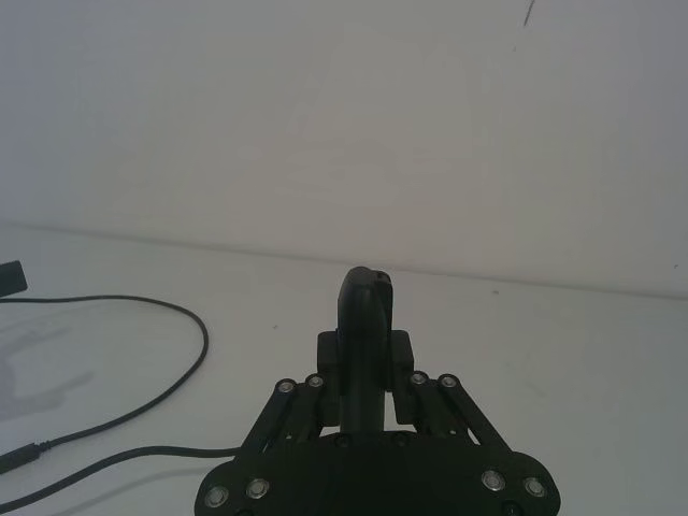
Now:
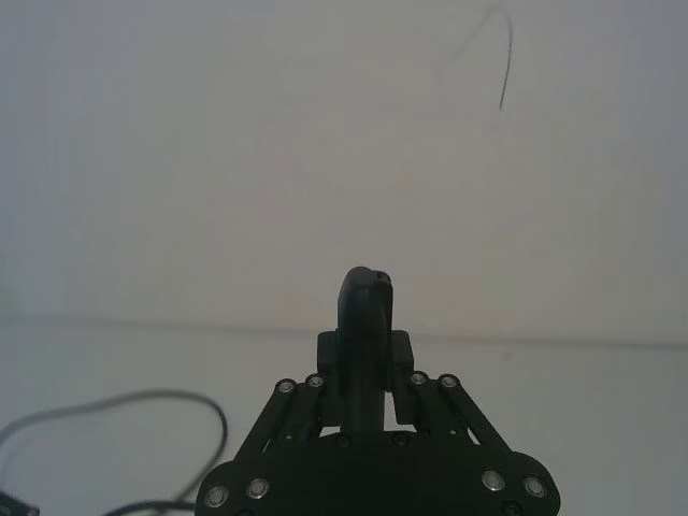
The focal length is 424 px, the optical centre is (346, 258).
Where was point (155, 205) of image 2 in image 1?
[144, 145]
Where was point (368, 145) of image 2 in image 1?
[371, 93]
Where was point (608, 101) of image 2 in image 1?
[626, 60]
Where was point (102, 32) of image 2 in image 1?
out of view
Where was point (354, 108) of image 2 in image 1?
[359, 50]
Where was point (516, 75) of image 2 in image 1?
[533, 26]
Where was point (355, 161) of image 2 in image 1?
[357, 109]
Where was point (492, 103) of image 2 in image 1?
[505, 55]
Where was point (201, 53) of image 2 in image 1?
out of view
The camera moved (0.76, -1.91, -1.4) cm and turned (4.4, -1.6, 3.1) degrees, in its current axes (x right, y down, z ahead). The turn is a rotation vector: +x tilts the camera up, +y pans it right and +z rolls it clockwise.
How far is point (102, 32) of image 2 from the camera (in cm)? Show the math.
In image 1: out of view, so can't triangulate
Depth by eye ≈ 51.8 cm
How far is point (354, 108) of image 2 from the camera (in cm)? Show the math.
In image 1: (359, 50)
Lens distortion: small
With the camera's turn undone = (359, 50) rotated by (-4.4, 1.6, -3.1) degrees = (360, 88)
Parallax in y = 88 - 108 = -20 px
Pixels from centre = 88 - 258 = -170 px
Depth = (focal length * move down - pixels from centre * move ahead) / parallax = (424 * (-1.91) - (-170) * (-1.4)) / (-20) = (-809.84 - 238) / (-20) = -1047.84 / (-20) = 52.4 cm
